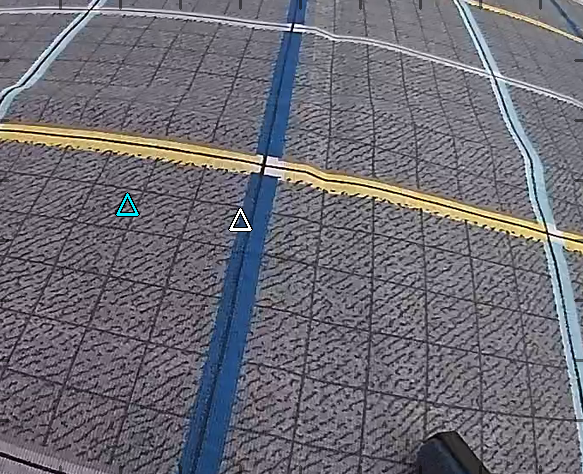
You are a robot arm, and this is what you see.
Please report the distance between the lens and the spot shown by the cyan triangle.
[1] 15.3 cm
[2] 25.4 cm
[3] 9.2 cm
1
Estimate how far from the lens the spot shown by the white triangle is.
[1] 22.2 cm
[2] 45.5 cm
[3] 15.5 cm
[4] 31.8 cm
3
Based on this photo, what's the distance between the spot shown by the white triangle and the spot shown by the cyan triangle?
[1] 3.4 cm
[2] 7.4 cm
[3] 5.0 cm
1
